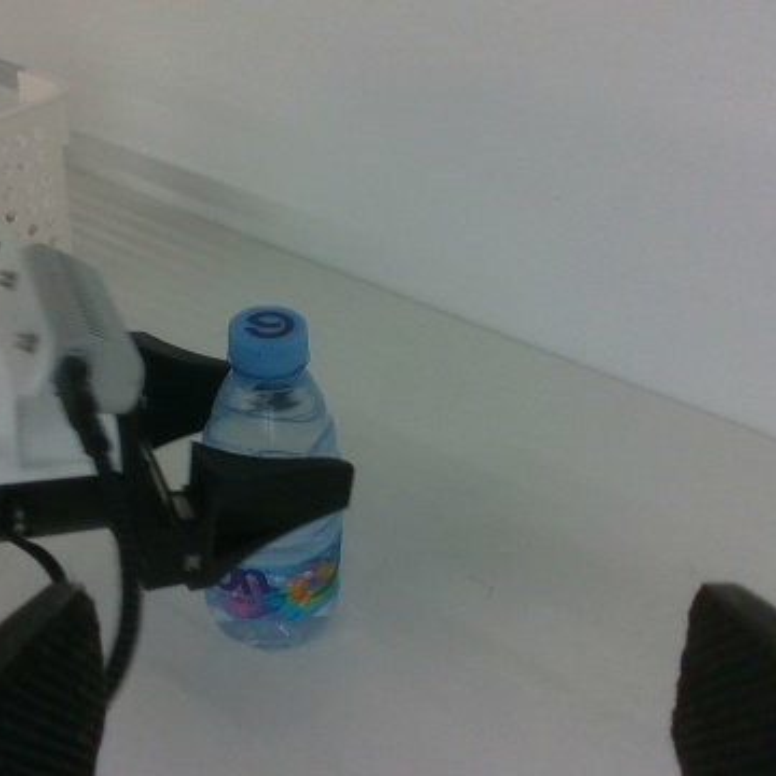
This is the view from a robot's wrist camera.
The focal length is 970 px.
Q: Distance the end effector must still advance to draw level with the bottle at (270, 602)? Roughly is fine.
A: approx. 26 cm
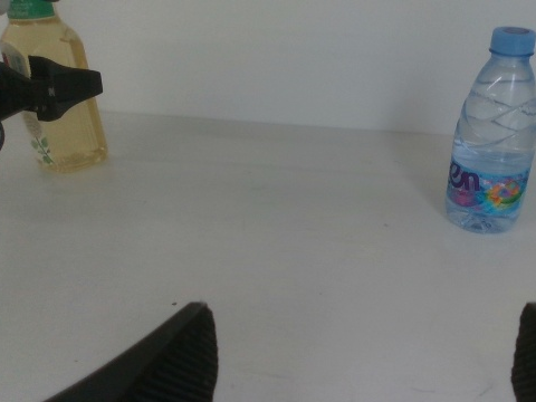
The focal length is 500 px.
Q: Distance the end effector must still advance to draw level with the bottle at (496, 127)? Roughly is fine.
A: approx. 28 cm
